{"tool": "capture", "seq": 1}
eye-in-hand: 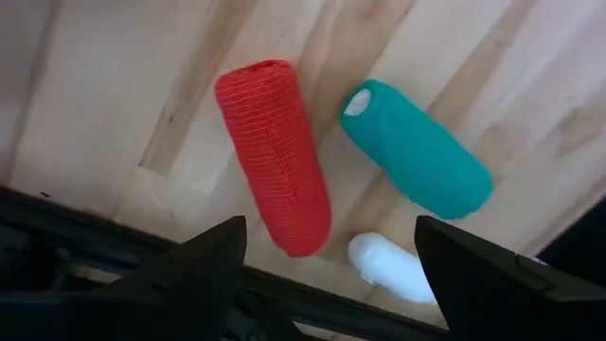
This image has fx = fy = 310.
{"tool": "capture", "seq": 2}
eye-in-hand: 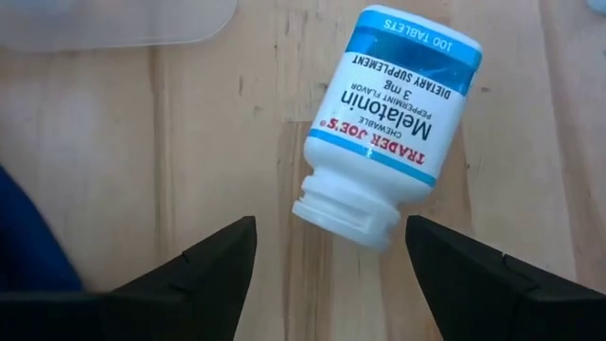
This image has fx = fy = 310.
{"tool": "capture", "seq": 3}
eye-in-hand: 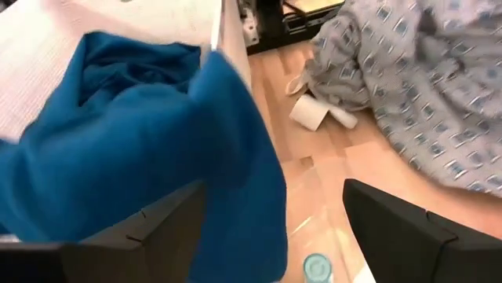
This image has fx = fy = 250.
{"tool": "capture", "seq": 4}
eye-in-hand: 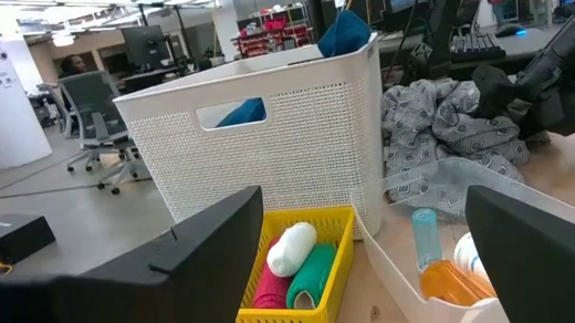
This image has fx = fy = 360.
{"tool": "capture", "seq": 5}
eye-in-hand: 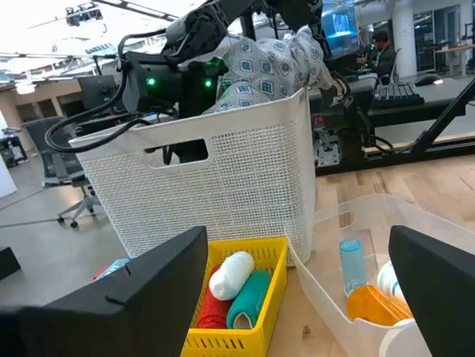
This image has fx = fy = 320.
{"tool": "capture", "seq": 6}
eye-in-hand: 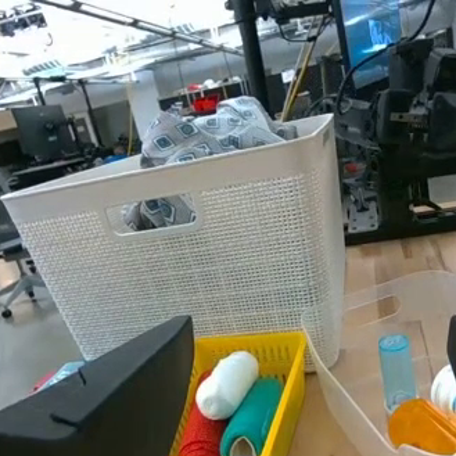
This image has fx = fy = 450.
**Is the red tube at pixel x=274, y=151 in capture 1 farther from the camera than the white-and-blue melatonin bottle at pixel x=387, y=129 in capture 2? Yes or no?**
yes

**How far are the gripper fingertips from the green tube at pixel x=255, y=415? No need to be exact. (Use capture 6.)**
23cm

